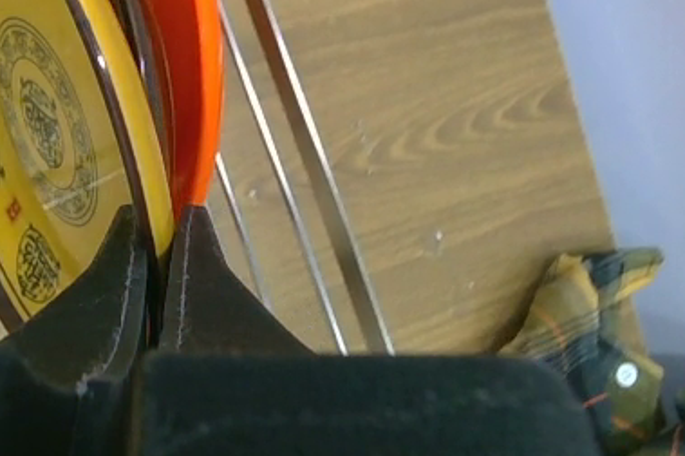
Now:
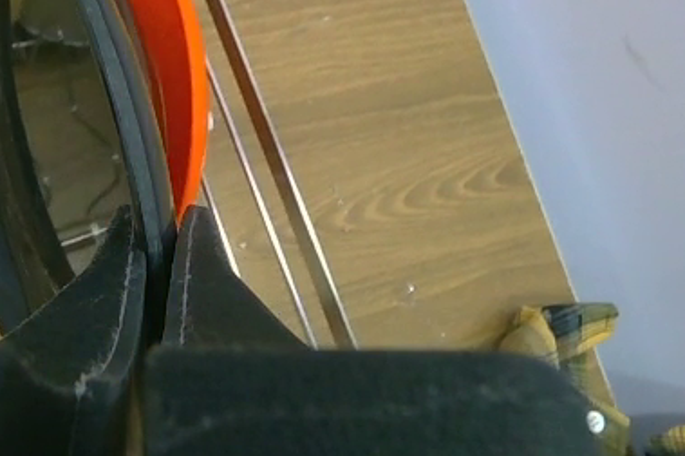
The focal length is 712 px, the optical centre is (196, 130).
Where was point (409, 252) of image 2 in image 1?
[438, 194]
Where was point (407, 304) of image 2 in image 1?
[433, 254]
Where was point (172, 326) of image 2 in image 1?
on the gripper
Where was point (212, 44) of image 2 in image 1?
out of view
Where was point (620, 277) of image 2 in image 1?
[665, 215]
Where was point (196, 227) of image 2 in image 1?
on the gripper
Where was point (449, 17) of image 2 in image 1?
out of view
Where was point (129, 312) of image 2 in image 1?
on the gripper
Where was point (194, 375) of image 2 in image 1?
on the gripper
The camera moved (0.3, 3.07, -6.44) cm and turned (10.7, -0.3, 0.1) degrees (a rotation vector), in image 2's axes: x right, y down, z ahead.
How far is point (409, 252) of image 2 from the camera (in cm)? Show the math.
Match in image 1: (438, 194)
Lens distortion: small
Without the rotation = (438, 194) rotated by (-10.7, 0.3, -0.1) degrees = (451, 332)
Disparity in y = 332 - 252 = 80 px
Pixels from centre = 332 - 130 = 202 px
Depth = (focal length * move down - pixels from centre * move ahead) / disparity = (712 * 3.07 - 202 * (-6.44)) / 80 = (2185.84 - (-1300.88)) / 80 = 3486.72 / 80 = 43.6 cm
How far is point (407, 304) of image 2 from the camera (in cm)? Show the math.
Match in image 1: (433, 254)
Lens distortion: small
Without the rotation = (433, 254) rotated by (-10.7, 0.3, -0.1) degrees = (450, 397)
Disparity in y = 397 - 304 = 93 px
Pixels from centre = 397 - 130 = 267 px
Depth = (focal length * move down - pixels from centre * move ahead) / disparity = (712 * 3.07 - 267 * (-6.44)) / 93 = (2185.84 - (-1719.48)) / 93 = 3905.32 / 93 = 42.0 cm
